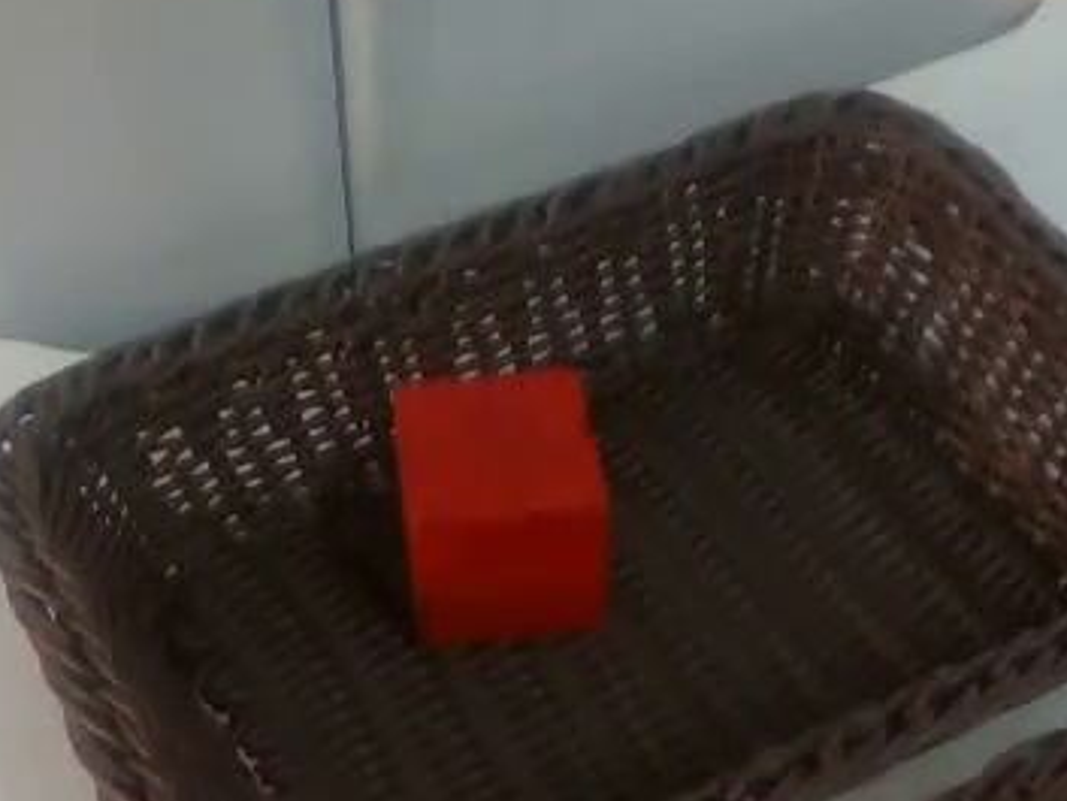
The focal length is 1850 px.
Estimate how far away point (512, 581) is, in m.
0.466
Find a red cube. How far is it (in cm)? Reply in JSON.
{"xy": [503, 479], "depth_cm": 45.5}
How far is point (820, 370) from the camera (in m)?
0.547
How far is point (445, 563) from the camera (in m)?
0.457
